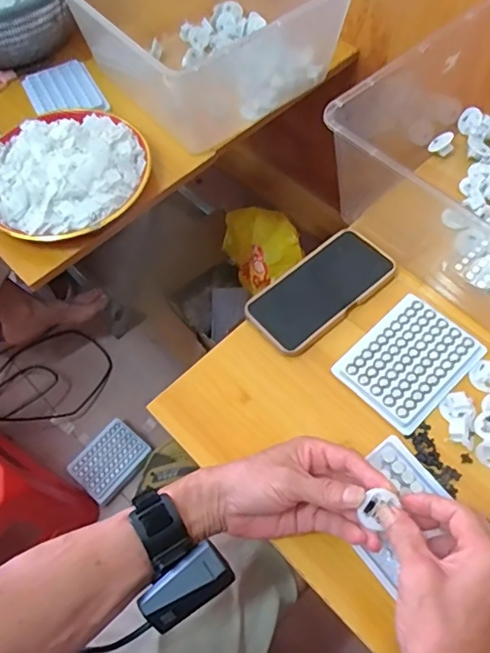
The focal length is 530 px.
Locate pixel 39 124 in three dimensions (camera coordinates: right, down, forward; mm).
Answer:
(-247, -242, 625)

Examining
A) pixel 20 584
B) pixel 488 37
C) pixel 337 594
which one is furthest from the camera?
pixel 488 37

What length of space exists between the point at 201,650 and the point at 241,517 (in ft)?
0.447

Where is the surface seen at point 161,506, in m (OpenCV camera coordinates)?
(-0.066, 0.143, 0.419)

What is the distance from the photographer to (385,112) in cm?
67.4

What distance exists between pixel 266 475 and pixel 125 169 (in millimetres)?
398

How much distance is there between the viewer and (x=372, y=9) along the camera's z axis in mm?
690

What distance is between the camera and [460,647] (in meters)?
0.318

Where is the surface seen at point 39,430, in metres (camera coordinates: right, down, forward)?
(-0.362, 0.182, 0.921)

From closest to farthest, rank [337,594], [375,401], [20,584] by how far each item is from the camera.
[20,584] < [337,594] < [375,401]

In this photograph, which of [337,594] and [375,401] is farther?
[375,401]

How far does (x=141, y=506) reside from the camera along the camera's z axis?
0.423 metres

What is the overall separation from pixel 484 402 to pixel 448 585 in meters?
0.218

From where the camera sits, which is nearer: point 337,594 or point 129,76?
point 337,594

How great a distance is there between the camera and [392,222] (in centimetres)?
59.5

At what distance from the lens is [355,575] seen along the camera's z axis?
481 mm

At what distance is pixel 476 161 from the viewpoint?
24.67 inches

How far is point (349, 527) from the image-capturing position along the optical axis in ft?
1.337

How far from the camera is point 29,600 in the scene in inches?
14.17

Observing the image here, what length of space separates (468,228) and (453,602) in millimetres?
387

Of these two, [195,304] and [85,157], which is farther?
[195,304]

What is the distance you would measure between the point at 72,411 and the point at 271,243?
1.576 ft
